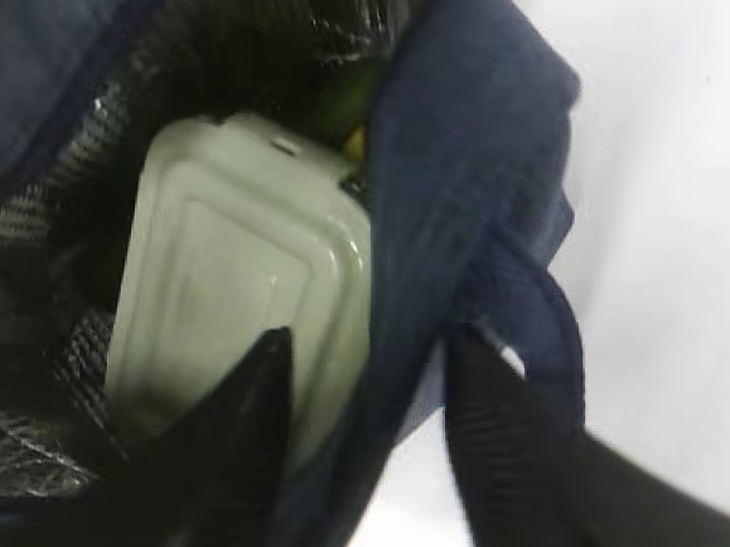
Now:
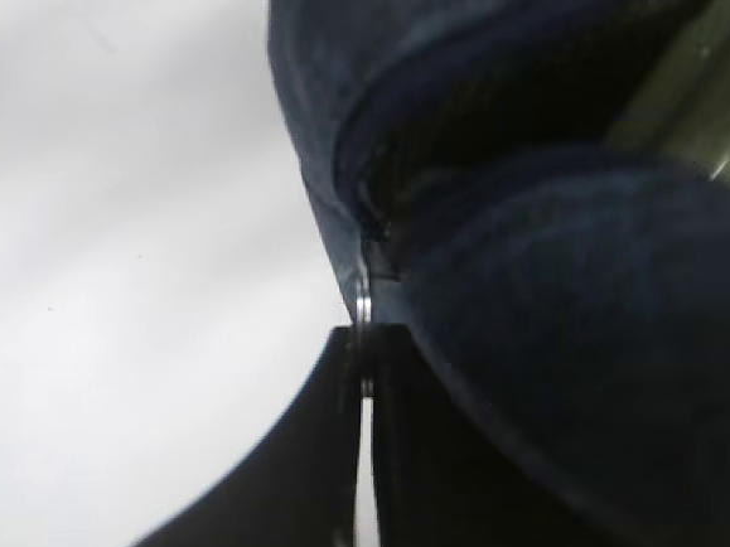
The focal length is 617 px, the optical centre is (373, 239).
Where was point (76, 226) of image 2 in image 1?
out of view
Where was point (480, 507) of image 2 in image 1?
on the gripper
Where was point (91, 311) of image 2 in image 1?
out of view
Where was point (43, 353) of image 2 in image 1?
out of view
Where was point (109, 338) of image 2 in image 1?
out of view
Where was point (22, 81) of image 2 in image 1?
out of view
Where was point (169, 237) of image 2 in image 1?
out of view
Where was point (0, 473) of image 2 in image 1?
out of view
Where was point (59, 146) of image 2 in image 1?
out of view
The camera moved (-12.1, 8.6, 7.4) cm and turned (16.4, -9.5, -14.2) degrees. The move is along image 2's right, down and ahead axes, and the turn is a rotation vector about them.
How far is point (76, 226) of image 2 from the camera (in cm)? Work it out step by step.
Match in image 1: out of view, so can't triangulate
Depth by eye ≈ 26.6 cm
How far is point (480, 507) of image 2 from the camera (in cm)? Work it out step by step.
Match in image 1: it moves with the camera, so can't triangulate
Depth by eye ≈ 6.5 cm
